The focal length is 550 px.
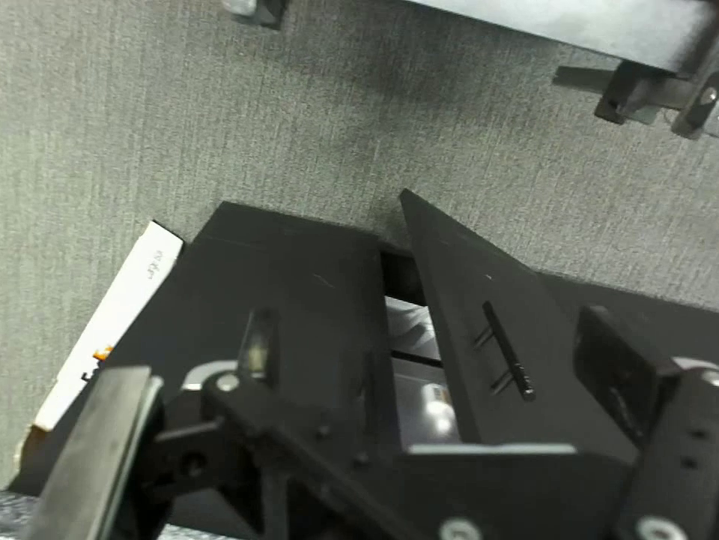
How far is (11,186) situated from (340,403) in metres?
1.021

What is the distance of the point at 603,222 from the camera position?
1.212 meters

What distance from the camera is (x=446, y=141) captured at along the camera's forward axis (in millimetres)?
1143

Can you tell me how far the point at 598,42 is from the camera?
333 millimetres

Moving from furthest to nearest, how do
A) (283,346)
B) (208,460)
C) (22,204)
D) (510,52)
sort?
(22,204), (510,52), (283,346), (208,460)

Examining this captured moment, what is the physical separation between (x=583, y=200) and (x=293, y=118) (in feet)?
2.088

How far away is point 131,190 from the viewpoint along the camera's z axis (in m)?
1.188

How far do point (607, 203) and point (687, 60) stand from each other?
3.017 feet

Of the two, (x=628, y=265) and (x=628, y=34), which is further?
(x=628, y=265)

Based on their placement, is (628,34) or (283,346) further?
(283,346)

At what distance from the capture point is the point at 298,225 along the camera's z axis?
1.074 m

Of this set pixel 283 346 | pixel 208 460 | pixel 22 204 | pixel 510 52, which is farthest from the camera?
pixel 22 204

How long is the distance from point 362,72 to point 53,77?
63.0 cm

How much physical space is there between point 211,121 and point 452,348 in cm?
81.1

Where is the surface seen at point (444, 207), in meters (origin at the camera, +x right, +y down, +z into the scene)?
(0.183, -0.136, 1.201)

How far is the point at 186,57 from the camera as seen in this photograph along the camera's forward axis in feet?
3.547

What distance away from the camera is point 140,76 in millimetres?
1096

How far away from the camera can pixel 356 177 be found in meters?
1.174

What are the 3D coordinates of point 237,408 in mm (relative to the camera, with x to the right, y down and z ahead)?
(-24, 27, 104)

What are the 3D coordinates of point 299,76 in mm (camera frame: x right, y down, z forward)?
(-120, -385, 1095)

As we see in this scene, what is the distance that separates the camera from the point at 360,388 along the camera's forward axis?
62.0 cm

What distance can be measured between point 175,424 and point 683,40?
0.358 m

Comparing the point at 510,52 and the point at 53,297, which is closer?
the point at 510,52
